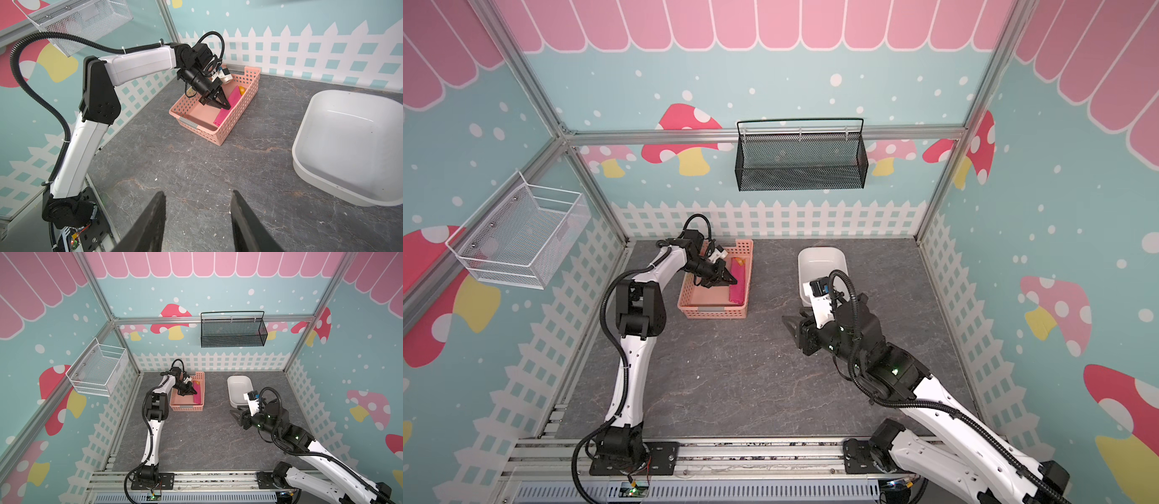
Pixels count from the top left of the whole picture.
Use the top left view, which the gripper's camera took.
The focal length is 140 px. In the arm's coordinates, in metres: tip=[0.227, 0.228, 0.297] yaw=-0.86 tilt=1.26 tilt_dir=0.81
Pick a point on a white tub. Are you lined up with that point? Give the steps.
White tub: pixel (349, 141)
Going straight down, the gripper lands at: (237, 246)
Error right in the picture ≈ 0.304 m
Error up in the picture ≈ 0.171 m
Picture right, in the arm's axes = (cos(yaw), sin(yaw)) = (cos(-0.86), sin(-0.86)) = (0.652, -0.758)
Picture up, in the arm's axes = (-sin(yaw), cos(yaw)) = (0.758, 0.652)
Move = error right × picture right + error up × picture up = 0.304 × (0.652, -0.758) + 0.171 × (0.758, 0.652) = (0.328, -0.119) m
Goal = tip + move = (0.227, 0.228) + (0.328, -0.119) = (0.555, 0.109) m
Length of the move = √(0.328² + (-0.119)²) = 0.349 m
Lined up (within 0.02 m)? 0.349 ≥ 0.02, so no
